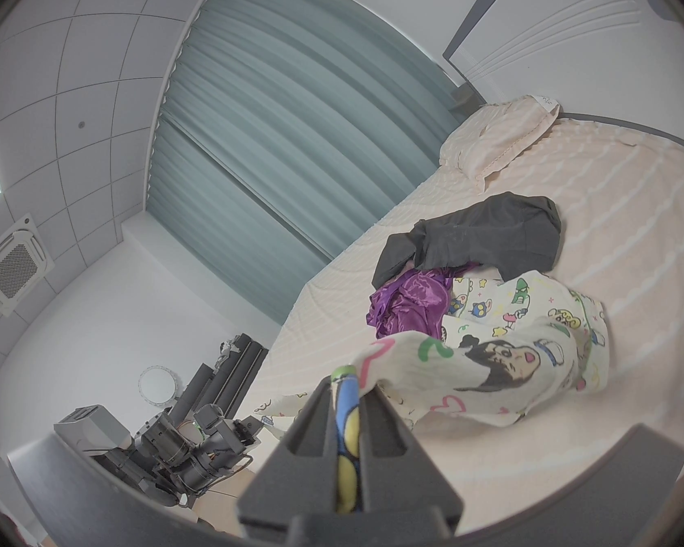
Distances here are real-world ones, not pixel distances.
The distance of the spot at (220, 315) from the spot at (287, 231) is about 1.60 meters.
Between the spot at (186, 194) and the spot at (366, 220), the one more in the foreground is the spot at (366, 220).
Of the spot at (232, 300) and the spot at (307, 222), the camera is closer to the spot at (307, 222).
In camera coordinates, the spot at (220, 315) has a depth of 2.57 meters.
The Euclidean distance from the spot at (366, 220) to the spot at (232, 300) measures 2.21 meters.
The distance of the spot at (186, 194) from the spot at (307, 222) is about 1.58 meters.
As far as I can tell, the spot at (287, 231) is 1.98 meters from the camera.
